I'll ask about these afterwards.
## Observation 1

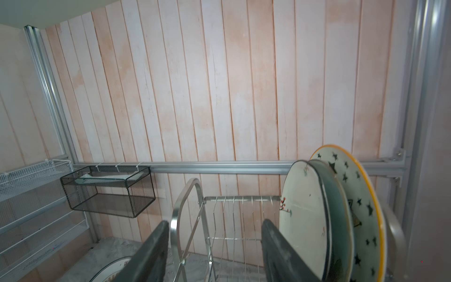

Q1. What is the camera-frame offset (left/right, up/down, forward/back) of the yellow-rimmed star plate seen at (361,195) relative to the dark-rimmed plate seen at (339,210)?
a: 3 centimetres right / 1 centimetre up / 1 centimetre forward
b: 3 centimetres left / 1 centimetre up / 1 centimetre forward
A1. a

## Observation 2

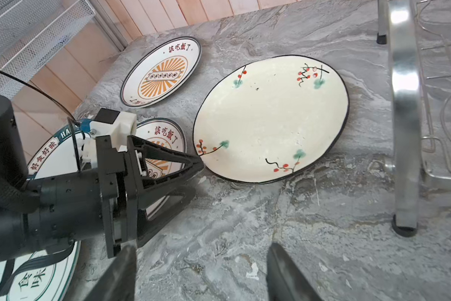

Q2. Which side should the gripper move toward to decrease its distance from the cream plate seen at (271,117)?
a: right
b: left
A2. a

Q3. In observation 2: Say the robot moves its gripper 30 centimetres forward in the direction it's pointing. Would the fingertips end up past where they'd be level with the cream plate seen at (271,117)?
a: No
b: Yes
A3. b

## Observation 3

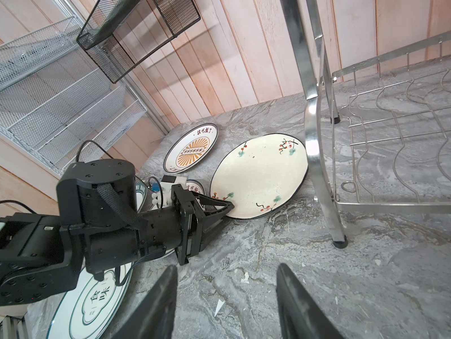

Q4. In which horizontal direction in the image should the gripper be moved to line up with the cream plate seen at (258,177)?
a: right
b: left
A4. a

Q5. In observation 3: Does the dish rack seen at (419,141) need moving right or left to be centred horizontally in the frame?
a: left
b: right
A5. a

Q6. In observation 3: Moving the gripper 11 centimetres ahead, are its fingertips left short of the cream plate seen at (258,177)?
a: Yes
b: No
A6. a

